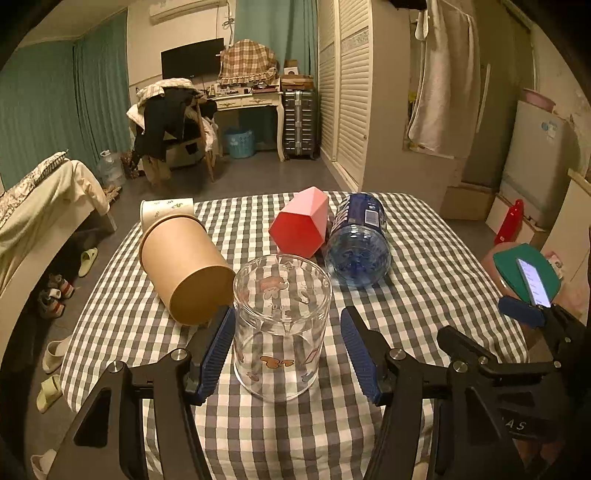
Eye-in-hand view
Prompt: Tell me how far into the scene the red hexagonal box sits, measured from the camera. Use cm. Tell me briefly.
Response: Depth: 26.0 centimetres.

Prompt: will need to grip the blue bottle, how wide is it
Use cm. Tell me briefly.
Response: roughly 6.6 centimetres

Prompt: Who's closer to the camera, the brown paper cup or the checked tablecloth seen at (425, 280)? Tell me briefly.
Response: The brown paper cup, I think.

